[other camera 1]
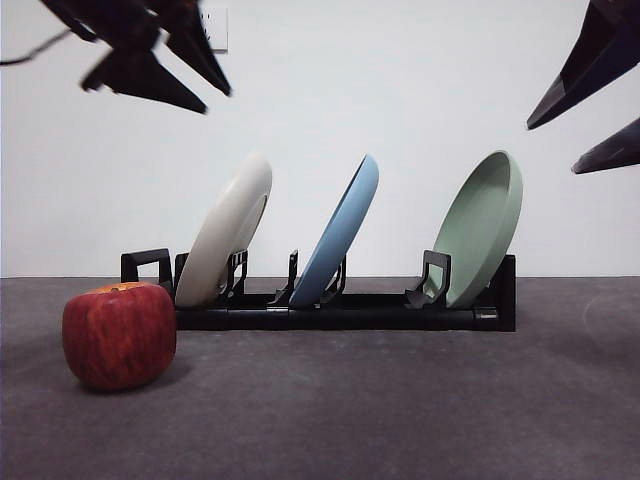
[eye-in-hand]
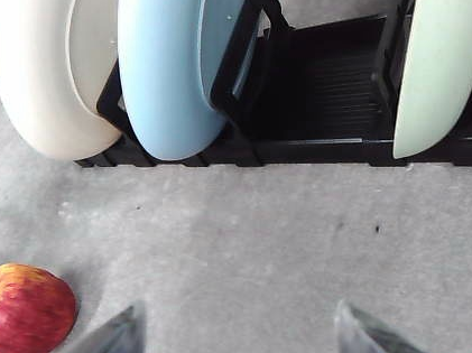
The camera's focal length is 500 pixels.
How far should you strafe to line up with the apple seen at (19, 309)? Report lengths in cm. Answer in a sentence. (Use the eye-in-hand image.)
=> The lateral move that lines the hand up with the apple seen at (19, 309) is 16.2 cm left.
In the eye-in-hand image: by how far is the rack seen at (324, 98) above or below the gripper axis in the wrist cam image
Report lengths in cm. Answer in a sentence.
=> Viewed through the wrist-mounted camera, the rack seen at (324, 98) is displaced vertically from the gripper's boresight by 2.1 cm up.
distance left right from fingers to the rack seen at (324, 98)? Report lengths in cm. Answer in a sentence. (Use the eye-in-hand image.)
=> Laterally, the rack seen at (324, 98) lies away from the gripper tips by 6.0 cm right.
